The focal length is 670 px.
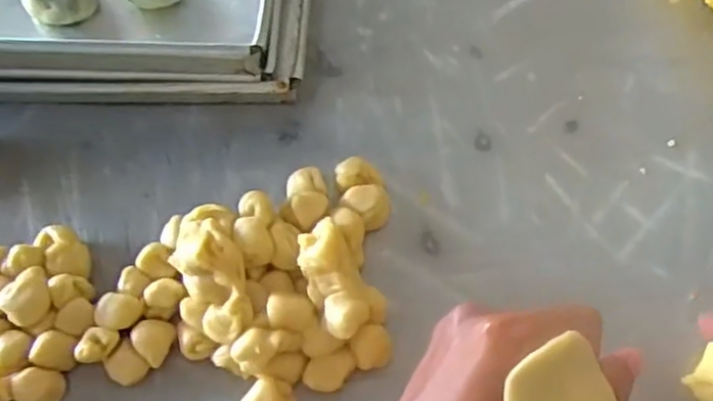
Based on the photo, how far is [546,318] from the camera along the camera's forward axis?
26.8cm

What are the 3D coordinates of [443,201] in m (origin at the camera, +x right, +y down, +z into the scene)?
(0.051, 0.000, 0.383)

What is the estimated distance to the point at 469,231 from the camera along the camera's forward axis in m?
0.37

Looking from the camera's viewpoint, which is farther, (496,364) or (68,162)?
(68,162)

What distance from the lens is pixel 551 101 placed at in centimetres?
40.3

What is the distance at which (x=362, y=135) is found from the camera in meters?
0.40

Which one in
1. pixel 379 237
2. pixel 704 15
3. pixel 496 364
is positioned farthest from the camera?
pixel 704 15

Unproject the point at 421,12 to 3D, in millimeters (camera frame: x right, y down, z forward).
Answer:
(43, -122, 435)

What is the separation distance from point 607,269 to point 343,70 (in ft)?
0.66

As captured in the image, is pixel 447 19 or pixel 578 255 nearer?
pixel 578 255

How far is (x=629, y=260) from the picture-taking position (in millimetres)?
357

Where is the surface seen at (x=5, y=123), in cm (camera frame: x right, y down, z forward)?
(-21.4, -4.7, 42.8)

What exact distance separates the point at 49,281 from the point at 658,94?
0.36 metres

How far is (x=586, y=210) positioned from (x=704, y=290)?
2.93 inches

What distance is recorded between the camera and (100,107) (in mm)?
429

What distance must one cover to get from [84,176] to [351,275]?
0.585 ft

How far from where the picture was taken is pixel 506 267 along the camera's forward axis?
1.182ft

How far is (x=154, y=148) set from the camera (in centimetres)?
41.5

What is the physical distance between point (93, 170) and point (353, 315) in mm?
189

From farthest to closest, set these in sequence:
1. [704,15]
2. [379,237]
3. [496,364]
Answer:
[704,15] > [379,237] > [496,364]

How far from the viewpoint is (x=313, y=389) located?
336 mm
